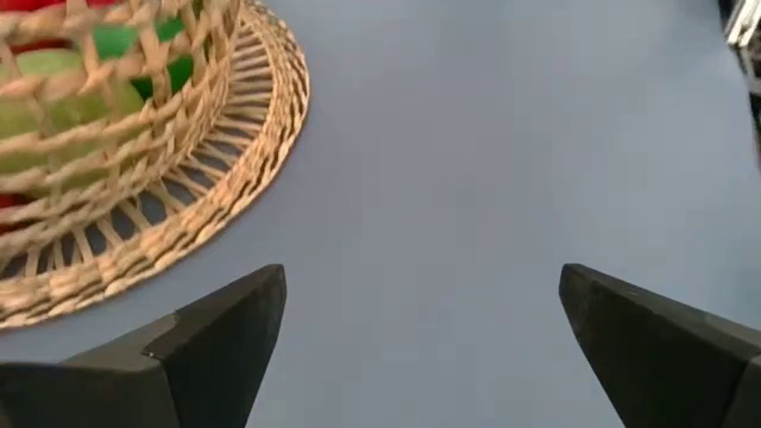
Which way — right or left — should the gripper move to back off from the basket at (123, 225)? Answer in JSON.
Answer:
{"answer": "right"}
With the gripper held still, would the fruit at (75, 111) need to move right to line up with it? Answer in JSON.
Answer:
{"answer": true}
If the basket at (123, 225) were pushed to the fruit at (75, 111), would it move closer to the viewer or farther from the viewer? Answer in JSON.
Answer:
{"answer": "closer"}
